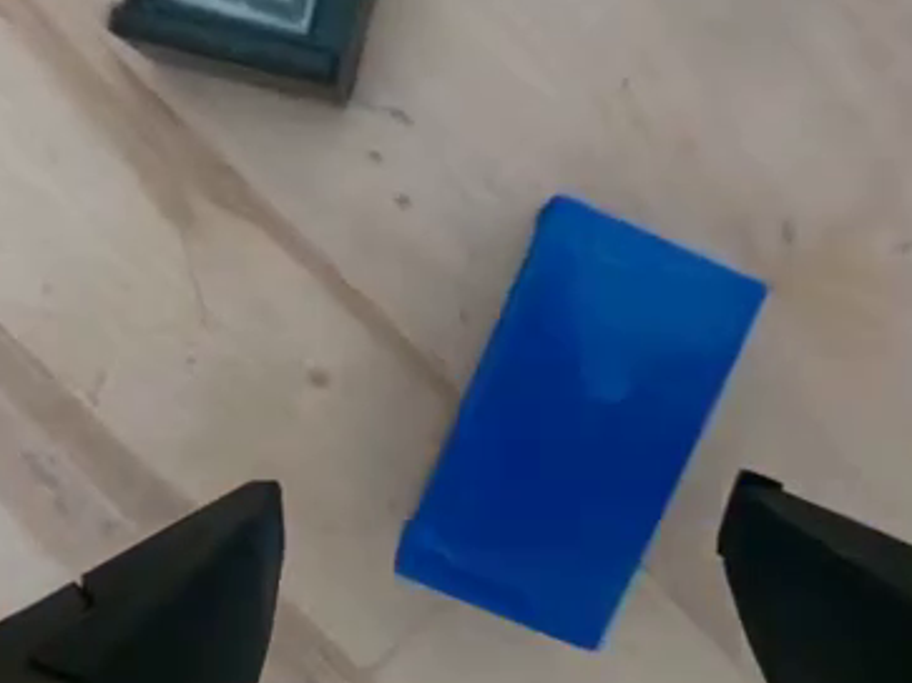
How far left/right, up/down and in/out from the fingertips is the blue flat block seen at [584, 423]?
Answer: 1.4 cm to the right; 0.4 cm up; 2.0 cm forward
